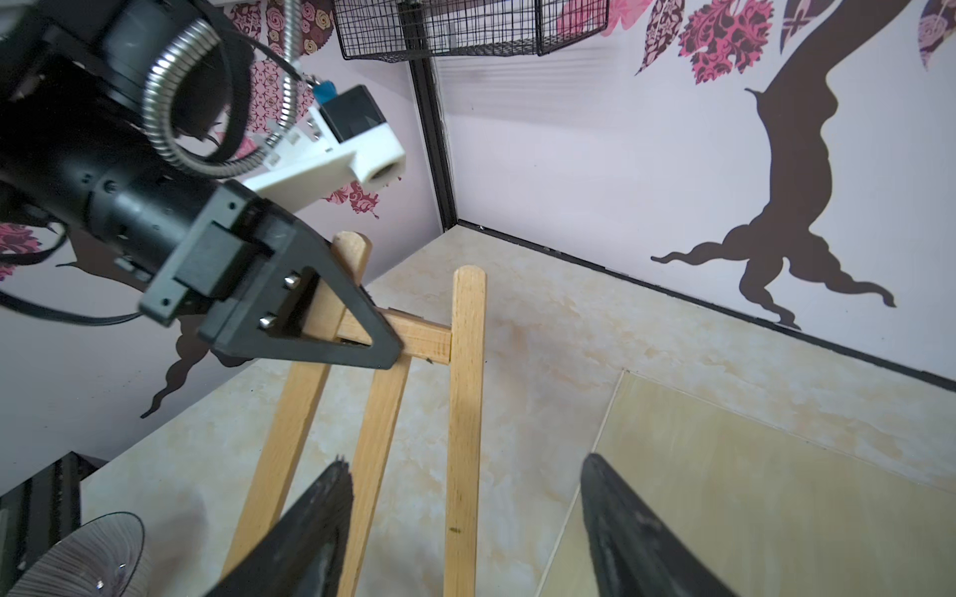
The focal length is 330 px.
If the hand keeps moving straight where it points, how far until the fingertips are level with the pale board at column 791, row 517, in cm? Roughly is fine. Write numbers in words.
Twelve centimetres.
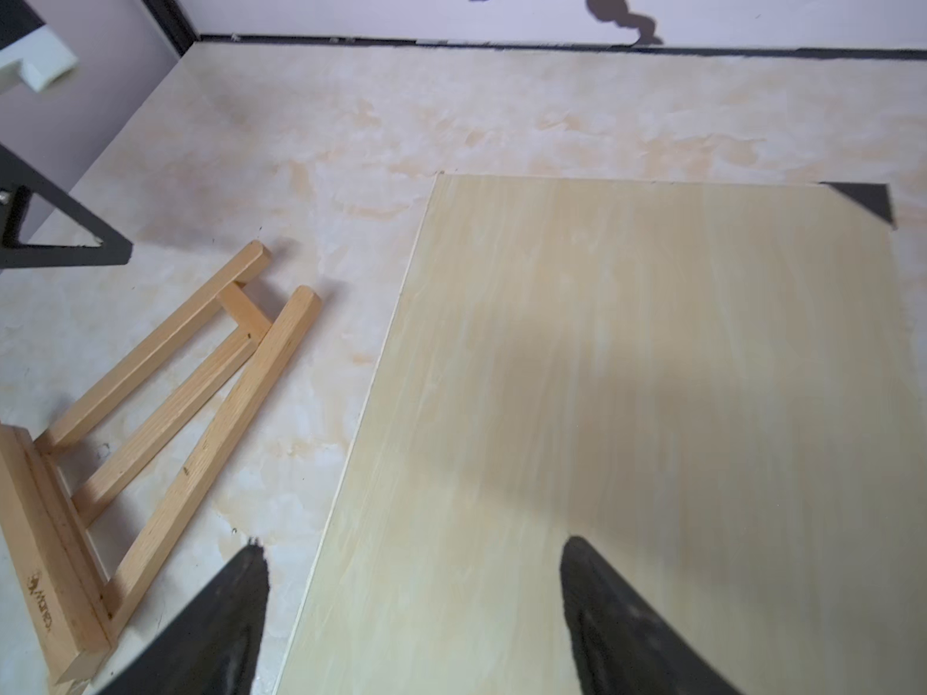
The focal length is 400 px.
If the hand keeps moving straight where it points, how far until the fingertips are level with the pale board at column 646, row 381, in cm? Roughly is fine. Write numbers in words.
Fifteen centimetres.
